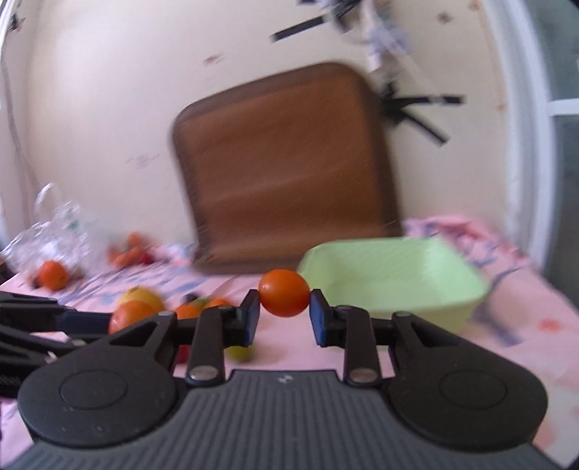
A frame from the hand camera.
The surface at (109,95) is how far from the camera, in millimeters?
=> Maybe 491 mm.
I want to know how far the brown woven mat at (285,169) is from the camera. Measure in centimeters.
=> 45.3 cm, roughly.
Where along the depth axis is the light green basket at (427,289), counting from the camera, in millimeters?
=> About 288 mm.
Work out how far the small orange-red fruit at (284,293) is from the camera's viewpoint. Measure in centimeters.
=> It's 13.6 cm away.
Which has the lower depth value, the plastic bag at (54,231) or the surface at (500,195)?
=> The surface at (500,195) is closer to the camera.
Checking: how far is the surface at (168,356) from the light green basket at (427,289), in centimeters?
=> Just about 30.5 cm.
